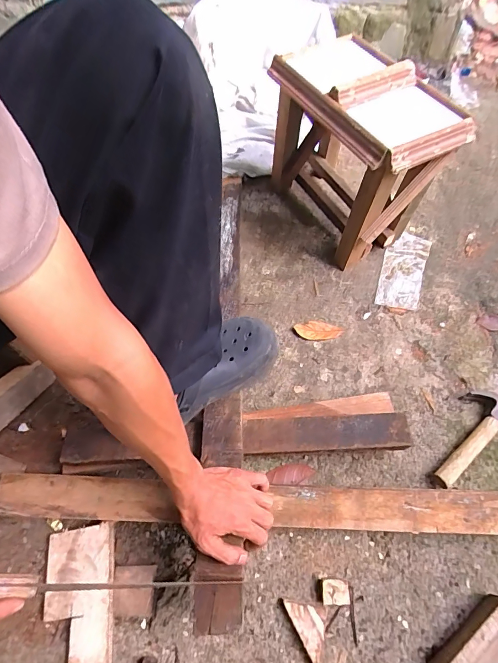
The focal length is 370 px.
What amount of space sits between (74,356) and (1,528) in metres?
0.515

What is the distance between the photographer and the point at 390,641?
1.752 ft

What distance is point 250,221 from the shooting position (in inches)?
37.33

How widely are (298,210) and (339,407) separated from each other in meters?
0.552

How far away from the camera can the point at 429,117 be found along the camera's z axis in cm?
73.0

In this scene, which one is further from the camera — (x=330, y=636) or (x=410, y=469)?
(x=410, y=469)

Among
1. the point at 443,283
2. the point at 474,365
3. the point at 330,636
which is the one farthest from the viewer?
the point at 443,283

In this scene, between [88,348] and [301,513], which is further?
[301,513]

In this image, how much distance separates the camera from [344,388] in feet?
2.382

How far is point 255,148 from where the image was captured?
104.6cm

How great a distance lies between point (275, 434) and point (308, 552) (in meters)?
0.188

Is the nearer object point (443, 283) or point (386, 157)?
point (386, 157)

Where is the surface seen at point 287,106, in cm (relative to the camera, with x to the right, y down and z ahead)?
(8.4, -48.6, 80.4)

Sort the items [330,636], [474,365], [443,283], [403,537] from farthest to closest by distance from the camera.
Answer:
[443,283]
[474,365]
[403,537]
[330,636]

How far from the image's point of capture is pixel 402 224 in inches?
35.12

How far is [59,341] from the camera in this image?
0.261 m

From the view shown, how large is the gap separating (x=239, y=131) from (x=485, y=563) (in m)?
1.161

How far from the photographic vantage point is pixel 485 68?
1469 mm

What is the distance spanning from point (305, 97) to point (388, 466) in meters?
0.703

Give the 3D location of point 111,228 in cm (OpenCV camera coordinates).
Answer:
(-10.8, -8.1, 29.2)

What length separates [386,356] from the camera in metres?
0.762

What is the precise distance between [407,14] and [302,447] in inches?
65.71

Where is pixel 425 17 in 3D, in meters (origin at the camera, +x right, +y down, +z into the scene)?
(0.680, -1.212, 1.438)
